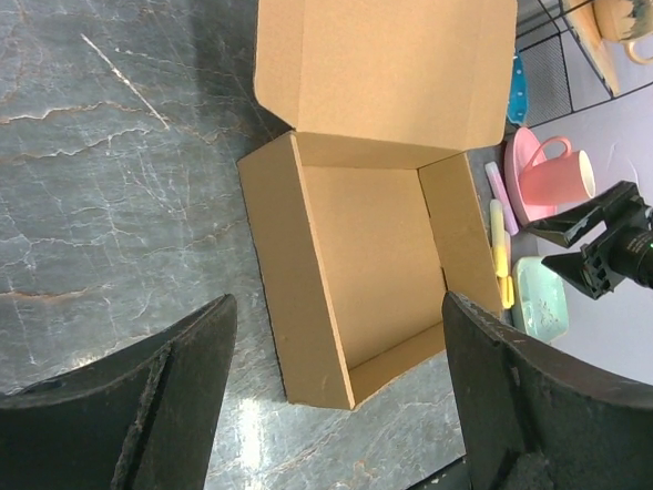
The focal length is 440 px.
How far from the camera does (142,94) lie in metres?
0.276

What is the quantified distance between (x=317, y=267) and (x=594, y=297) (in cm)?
40.8

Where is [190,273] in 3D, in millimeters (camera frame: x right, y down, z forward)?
(-87, 18, 279)

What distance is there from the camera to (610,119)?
0.748m

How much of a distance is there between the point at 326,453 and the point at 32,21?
13.30 inches

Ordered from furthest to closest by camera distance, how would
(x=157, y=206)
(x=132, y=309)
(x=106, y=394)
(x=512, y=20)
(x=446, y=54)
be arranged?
(x=512, y=20) > (x=446, y=54) > (x=157, y=206) > (x=132, y=309) > (x=106, y=394)

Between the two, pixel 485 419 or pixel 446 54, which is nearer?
pixel 485 419

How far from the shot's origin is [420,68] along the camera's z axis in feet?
1.195

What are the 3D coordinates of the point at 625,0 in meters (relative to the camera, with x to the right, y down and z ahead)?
(0.419, -0.342, 0.589)

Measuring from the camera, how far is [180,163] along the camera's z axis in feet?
0.942

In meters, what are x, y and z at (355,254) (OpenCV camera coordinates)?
(0.026, 0.009, 0.397)

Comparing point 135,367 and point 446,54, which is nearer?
point 135,367

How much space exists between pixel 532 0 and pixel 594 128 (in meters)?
0.253

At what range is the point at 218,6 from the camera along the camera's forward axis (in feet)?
1.088

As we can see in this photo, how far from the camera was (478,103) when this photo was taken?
44.6 centimetres

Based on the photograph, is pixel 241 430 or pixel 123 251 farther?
pixel 241 430

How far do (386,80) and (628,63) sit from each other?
655mm

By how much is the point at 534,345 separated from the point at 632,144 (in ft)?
2.672

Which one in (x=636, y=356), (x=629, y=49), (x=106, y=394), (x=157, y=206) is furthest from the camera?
(x=636, y=356)

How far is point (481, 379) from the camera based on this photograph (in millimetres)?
104

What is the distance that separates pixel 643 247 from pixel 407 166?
0.846ft

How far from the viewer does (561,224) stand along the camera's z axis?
0.496 m

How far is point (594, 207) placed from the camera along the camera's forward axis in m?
0.477
